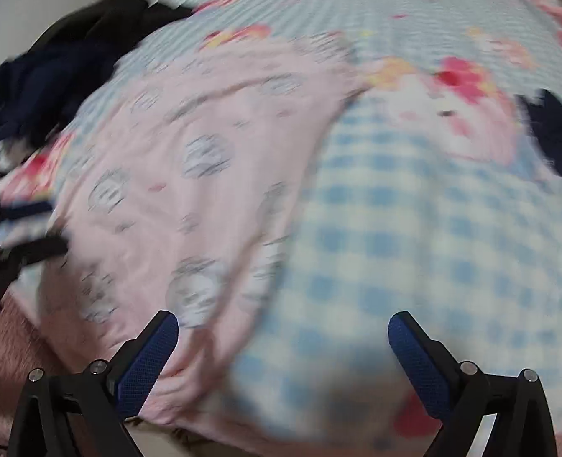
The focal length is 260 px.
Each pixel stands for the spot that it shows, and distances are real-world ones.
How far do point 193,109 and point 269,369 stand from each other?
0.225 meters

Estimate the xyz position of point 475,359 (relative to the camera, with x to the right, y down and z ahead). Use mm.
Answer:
(105, 68, 95)

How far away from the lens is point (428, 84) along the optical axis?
0.205 metres

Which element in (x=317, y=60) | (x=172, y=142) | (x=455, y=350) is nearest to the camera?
(x=455, y=350)

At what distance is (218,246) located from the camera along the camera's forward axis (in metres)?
0.151

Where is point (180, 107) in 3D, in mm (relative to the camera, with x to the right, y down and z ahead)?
(-100, -123, 225)

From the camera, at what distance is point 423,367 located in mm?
70

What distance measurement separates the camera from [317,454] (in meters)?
0.093

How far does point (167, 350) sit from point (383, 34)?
415 mm

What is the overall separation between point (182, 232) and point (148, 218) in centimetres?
3.4

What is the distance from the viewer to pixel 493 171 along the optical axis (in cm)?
14.3

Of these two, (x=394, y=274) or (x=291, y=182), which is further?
(x=291, y=182)

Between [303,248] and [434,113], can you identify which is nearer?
[303,248]

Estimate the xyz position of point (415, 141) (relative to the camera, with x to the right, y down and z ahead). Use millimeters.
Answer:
(94, -61, 155)

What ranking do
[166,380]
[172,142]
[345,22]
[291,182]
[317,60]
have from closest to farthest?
[166,380], [291,182], [172,142], [317,60], [345,22]

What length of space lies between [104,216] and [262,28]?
0.347 meters

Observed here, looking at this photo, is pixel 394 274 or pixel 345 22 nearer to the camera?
pixel 394 274

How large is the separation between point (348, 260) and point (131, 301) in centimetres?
13.9

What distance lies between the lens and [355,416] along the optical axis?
0.099 meters

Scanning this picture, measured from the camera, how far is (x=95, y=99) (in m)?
0.293

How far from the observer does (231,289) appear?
0.460 ft

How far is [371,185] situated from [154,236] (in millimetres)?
144

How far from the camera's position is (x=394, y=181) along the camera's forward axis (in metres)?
0.142
